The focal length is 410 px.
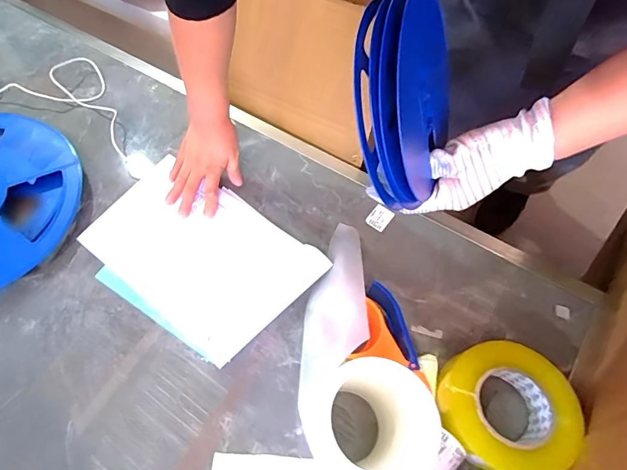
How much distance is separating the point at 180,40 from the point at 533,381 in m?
0.562

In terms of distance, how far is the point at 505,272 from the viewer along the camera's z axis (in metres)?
0.619

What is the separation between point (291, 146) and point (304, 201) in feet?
0.353

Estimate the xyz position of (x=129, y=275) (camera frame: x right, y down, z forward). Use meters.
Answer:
(-0.271, 0.059, 0.568)

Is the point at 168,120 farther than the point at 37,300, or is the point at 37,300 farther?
the point at 168,120

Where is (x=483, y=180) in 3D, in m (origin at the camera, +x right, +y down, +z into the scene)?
(0.152, -0.050, 0.391)

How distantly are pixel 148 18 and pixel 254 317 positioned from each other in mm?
886

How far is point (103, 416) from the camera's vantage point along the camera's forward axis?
1.594ft

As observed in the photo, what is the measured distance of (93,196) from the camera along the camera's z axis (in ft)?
2.019

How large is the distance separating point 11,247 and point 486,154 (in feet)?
2.034

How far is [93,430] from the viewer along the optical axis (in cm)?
47.8

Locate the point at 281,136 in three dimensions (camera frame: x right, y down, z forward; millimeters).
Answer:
(-56, -167, 682)

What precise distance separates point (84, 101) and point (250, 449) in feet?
2.110

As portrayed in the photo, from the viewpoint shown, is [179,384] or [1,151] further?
[1,151]

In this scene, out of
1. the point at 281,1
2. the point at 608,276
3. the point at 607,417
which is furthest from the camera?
the point at 608,276

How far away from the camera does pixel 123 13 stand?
0.975 m

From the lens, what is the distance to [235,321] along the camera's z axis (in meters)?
0.531

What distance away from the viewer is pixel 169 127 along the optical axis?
2.259 ft

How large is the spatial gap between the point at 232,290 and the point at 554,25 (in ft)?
1.493

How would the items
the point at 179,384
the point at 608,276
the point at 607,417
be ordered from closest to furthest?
the point at 607,417
the point at 179,384
the point at 608,276

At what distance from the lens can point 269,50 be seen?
2.016ft

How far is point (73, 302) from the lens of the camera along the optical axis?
0.545 metres

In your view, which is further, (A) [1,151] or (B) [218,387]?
(A) [1,151]
